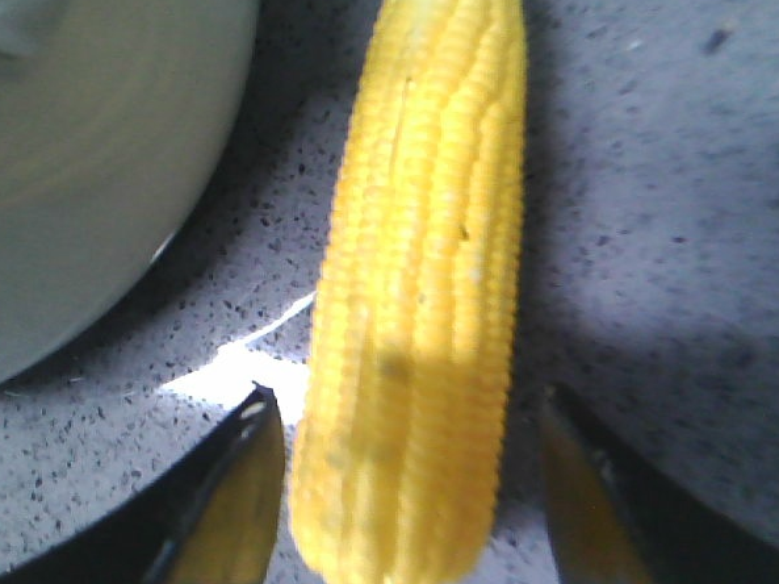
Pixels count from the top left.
[INFO] the yellow corn cob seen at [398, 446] forward distance from tips along the tool axis (inches): 0.4
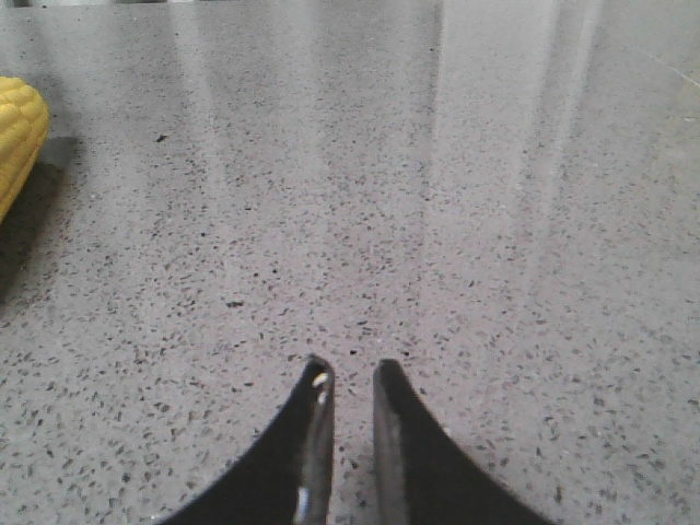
[INFO] the yellow corn cob forward distance from tips along the tool axis (inches): 6.7
